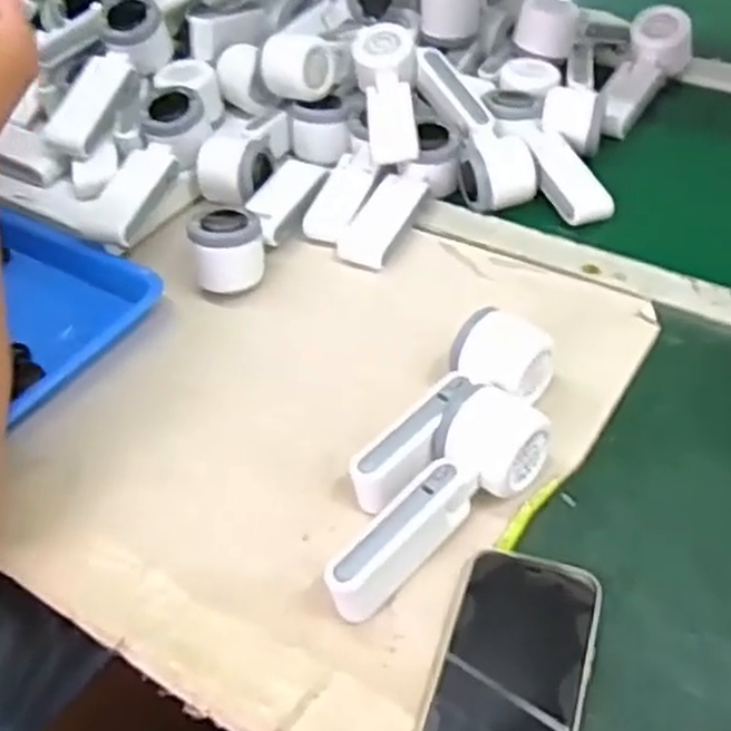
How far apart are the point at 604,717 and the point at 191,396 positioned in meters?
0.34

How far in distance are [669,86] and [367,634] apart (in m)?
0.67

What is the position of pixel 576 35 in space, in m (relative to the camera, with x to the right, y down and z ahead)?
(0.219, -0.344, 0.875)

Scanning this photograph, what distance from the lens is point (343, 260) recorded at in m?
0.72

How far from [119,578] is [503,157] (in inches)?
18.15

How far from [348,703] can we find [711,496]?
25.2cm

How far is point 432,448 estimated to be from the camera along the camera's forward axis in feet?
1.75

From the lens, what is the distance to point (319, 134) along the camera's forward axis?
0.81 metres

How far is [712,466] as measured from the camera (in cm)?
53.9

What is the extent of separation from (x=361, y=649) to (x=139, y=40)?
23.36 inches

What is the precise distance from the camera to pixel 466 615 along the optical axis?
482 millimetres

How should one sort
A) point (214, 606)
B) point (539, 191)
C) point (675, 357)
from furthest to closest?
1. point (539, 191)
2. point (675, 357)
3. point (214, 606)

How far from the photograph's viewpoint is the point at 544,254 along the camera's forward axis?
699mm

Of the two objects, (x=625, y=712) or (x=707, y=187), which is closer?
(x=625, y=712)

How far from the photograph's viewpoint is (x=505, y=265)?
2.282 feet

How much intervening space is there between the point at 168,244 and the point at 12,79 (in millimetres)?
208

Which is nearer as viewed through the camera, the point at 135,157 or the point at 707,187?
the point at 135,157

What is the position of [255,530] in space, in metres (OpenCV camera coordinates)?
(-0.068, 0.102, 0.539)

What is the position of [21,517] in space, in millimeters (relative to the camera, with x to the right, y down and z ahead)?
(-222, 98, 570)

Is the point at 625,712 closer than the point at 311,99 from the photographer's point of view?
Yes

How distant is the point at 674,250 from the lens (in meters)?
0.96

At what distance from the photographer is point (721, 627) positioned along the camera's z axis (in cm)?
47.1

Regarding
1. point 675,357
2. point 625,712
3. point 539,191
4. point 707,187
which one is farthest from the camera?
point 707,187
